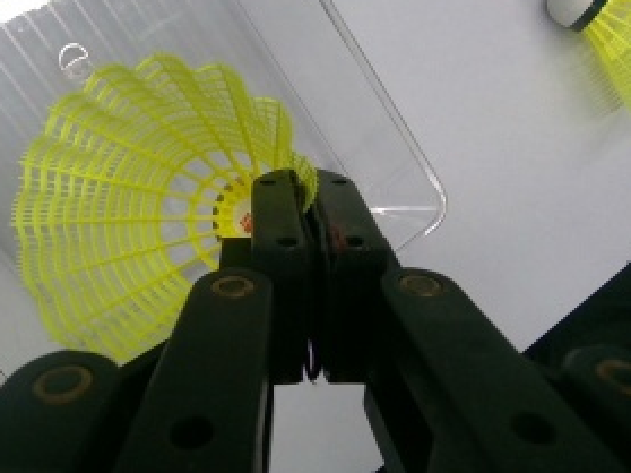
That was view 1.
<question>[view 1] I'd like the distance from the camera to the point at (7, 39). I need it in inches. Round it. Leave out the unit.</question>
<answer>8</answer>
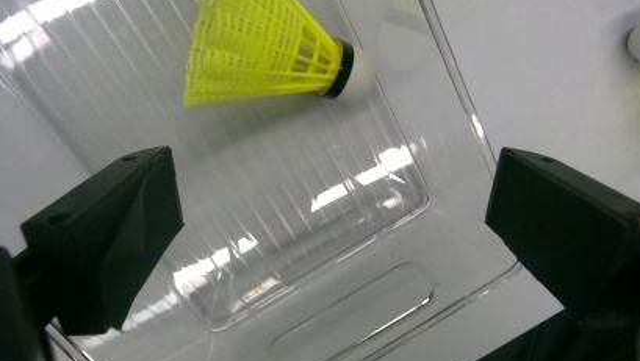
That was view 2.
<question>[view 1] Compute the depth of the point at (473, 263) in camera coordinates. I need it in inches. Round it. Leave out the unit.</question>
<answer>11</answer>
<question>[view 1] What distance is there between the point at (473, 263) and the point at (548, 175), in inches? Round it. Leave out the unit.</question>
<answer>3</answer>
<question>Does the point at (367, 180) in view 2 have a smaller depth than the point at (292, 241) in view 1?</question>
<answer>No.</answer>
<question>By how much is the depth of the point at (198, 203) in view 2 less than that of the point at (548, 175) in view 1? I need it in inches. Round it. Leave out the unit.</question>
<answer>4</answer>
